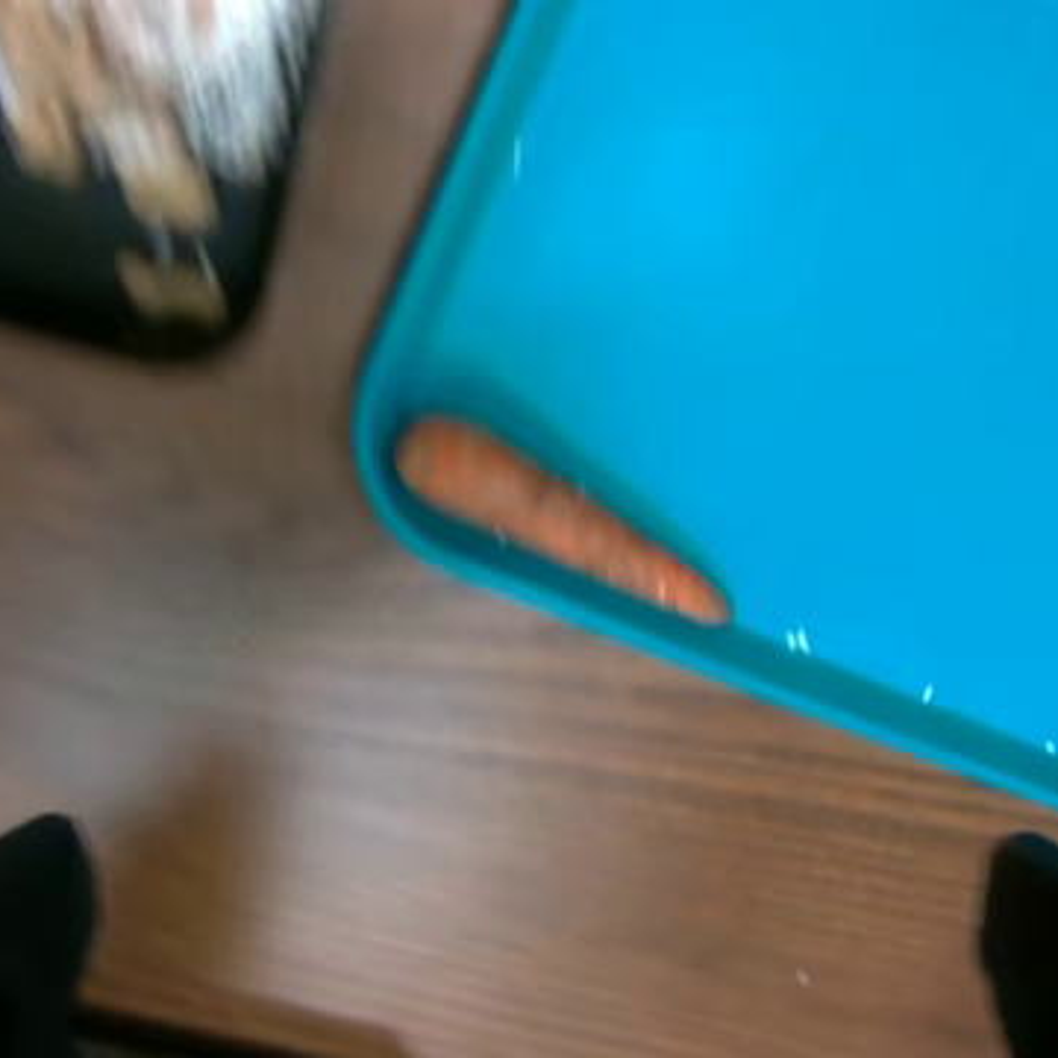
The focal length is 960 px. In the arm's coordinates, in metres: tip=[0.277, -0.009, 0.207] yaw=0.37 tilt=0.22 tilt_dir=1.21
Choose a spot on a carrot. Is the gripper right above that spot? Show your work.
Carrot: pixel (462, 468)
Going straight down, the gripper lands at: (442, 460)
Gap right in the image ≈ 0.006 m
Gap up in the image ≈ -0.003 m
Image right, in the arm's axes = (cos(yaw), sin(yaw)) = (cos(0.37), sin(0.37)) = (0.932, 0.362)
Image up, in the arm's axes = (-sin(yaw), cos(yaw)) = (-0.362, 0.932)
Move = gap right × image right + gap up × image up = 0.006 × (0.932, 0.362) + (-0.003) × (-0.362, 0.932) = (0.007, -0.001) m
Goal = tip + move = (0.277, -0.009) + (0.007, -0.001) = (0.284, -0.010) m
Distance to move = √(0.007² + (-0.001)²) = 0.007 m
Lined up (within 0.02 m)? 0.007 < 0.02, so yes
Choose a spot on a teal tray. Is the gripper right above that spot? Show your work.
Teal tray: pixel (959, 292)
Going straight down, the gripper lands at: (442, 460)
Gap right in the image ≈ 0.167 m
Gap up in the image ≈ 0.046 m
Image right, in the arm's axes = (cos(yaw), sin(yaw)) = (cos(0.37), sin(0.37)) = (0.932, 0.362)
Image up, in the arm's axes = (-sin(yaw), cos(yaw)) = (-0.362, 0.932)
Move = gap right × image right + gap up × image up = 0.167 × (0.932, 0.362) + 0.046 × (-0.362, 0.932) = (0.139, 0.103) m
Goal = tip + move = (0.277, -0.009) + (0.139, 0.103) = (0.416, 0.094) m
Distance to move = √(0.139² + 0.103²) = 0.173 m
Lined up (within 0.02 m)? 0.173 ≥ 0.02, so no
